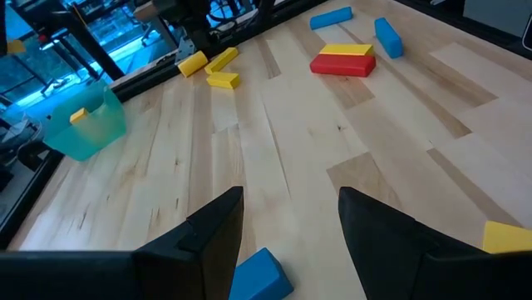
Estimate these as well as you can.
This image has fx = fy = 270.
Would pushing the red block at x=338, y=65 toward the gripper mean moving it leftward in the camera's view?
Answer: yes
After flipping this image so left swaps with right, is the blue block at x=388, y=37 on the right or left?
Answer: left
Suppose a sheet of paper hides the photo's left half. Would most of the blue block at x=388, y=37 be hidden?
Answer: no
